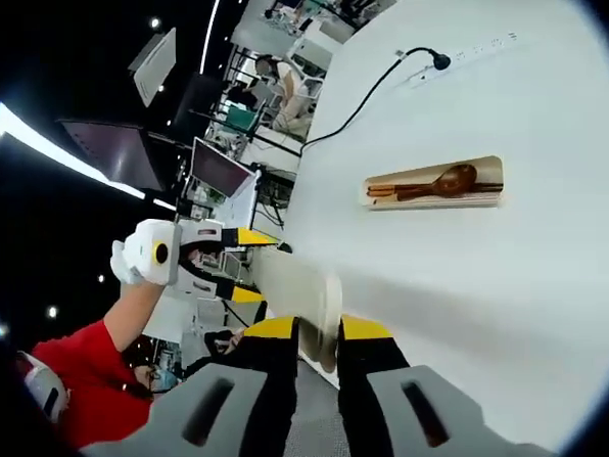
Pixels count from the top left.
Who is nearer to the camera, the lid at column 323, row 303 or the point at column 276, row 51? lid at column 323, row 303
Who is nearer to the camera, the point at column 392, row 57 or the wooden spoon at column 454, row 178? wooden spoon at column 454, row 178
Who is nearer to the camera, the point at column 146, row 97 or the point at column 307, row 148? point at column 307, row 148
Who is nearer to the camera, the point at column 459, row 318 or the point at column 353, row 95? point at column 459, row 318
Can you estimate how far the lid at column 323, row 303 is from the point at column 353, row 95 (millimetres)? 597
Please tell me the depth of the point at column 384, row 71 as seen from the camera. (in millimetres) 409
